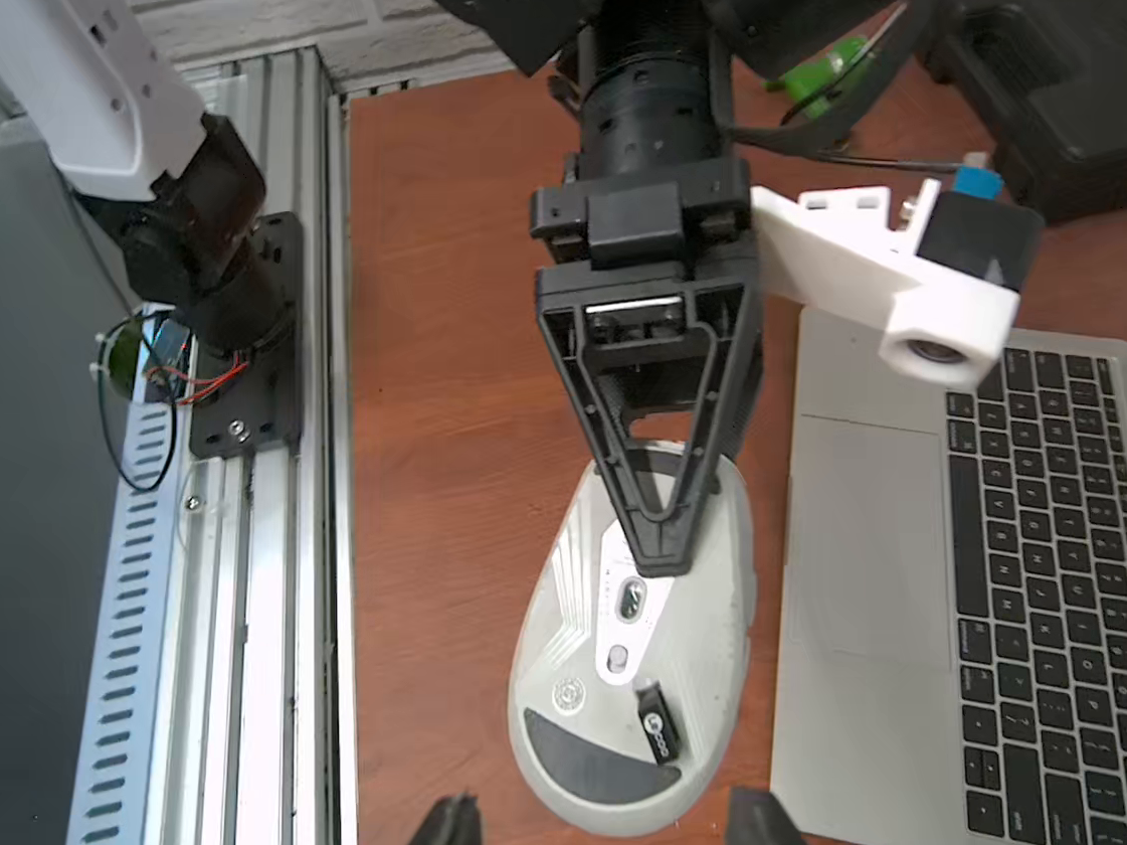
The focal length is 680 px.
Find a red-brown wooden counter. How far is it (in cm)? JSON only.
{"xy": [472, 382], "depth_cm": 45.7}
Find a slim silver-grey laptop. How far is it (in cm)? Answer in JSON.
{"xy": [1065, 588], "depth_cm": 36.7}
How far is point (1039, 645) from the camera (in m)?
0.357
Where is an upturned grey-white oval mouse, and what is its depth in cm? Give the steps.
Position in the image: (688, 654)
Edges: (524, 619), (747, 666)
Size in the image = sqrt((747 - 524)^2 + (666 - 619)^2) = 228 px
Physical size: about 6.4 cm
Depth = focal length * physical size / size in the image = 680 * 6.4 / 228 = 19.1 cm
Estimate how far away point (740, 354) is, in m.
0.189
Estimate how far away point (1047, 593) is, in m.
0.367
